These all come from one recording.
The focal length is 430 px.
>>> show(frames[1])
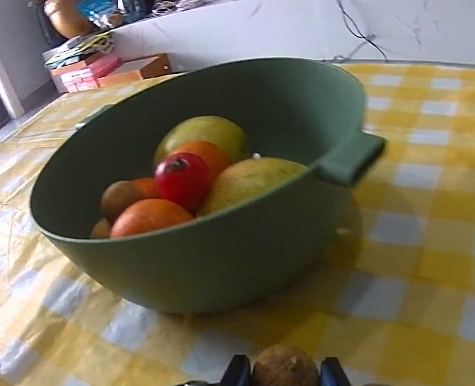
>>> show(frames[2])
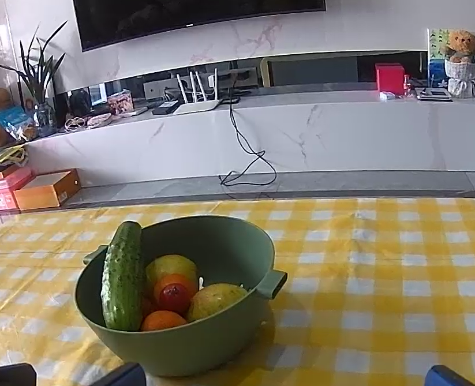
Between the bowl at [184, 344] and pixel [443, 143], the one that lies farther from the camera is pixel [443, 143].
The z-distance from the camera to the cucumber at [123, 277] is 37.0 centimetres.
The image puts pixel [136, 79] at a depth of 218.1 centimetres.
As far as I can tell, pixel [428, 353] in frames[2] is 34.0 centimetres from the camera.
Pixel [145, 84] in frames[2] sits 217.4 centimetres from the camera.
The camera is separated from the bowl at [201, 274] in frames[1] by 18.0 centimetres.
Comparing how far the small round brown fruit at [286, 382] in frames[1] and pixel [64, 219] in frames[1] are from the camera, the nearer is the small round brown fruit at [286, 382] in frames[1].
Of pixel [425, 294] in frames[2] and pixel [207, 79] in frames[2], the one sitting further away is pixel [207, 79] in frames[2].
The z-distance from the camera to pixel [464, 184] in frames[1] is 25.8 centimetres.
